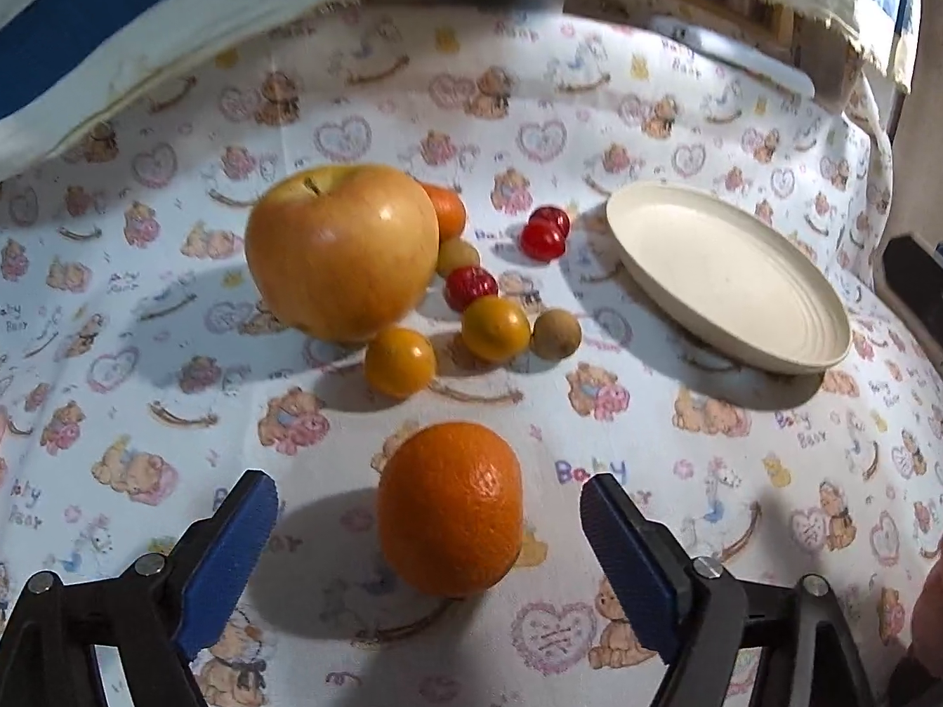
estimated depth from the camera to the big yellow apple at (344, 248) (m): 0.15
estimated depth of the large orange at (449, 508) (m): 0.10
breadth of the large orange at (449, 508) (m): 0.04
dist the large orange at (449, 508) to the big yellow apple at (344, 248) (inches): 4
